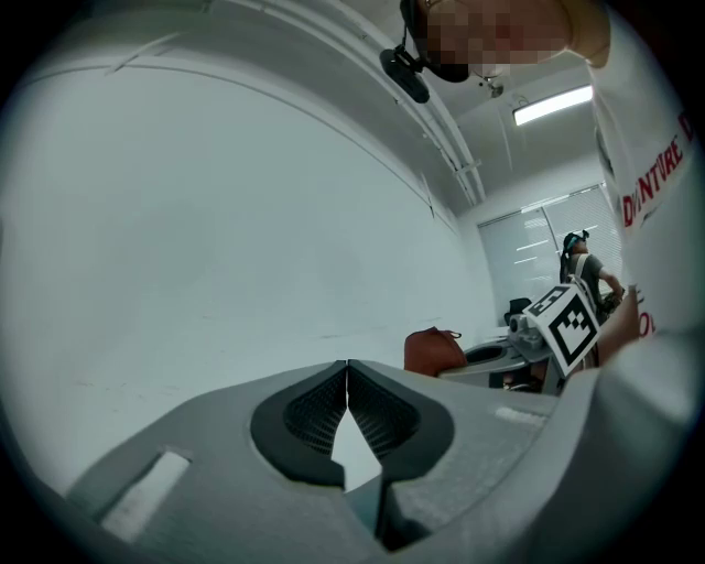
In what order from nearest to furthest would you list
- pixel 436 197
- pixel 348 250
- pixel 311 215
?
1. pixel 311 215
2. pixel 348 250
3. pixel 436 197

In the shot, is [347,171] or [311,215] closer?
[311,215]

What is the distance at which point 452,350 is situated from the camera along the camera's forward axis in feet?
0.59

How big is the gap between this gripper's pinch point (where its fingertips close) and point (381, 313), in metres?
0.60

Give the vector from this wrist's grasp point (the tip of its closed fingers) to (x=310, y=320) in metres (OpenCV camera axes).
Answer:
(-0.136, 0.065, 0.370)

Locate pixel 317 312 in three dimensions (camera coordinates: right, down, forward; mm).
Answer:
(-109, 98, 501)

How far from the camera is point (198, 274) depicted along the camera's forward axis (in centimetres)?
30.9

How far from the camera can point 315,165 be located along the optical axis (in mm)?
636

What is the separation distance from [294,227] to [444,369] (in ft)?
1.75

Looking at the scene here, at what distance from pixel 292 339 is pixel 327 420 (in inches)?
15.53

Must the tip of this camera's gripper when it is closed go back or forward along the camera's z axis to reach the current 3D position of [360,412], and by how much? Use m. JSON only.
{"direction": "back", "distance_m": 0.025}

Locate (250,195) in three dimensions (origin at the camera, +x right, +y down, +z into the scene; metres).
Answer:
(-0.313, -0.260, 0.428)

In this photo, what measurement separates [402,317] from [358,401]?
75.4 centimetres

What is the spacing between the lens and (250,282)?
391 millimetres

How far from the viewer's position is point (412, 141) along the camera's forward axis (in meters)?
1.83

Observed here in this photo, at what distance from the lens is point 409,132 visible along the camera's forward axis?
5.578ft

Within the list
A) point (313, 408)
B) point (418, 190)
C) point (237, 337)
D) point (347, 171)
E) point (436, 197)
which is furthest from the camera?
point (436, 197)

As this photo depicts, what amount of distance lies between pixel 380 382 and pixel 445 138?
7.158 feet

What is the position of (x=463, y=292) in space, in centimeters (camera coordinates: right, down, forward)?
(127.6, 13.9, 172.3)

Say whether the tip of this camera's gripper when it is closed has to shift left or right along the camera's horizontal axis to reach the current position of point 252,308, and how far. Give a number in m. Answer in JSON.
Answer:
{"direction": "left", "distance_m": 0.262}

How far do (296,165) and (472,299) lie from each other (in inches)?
98.12

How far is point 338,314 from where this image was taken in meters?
0.55

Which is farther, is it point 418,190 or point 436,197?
point 436,197

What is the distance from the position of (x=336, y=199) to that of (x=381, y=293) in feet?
1.49

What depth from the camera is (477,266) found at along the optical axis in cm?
227.9

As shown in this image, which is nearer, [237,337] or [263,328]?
[237,337]

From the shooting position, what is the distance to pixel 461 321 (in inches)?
57.96
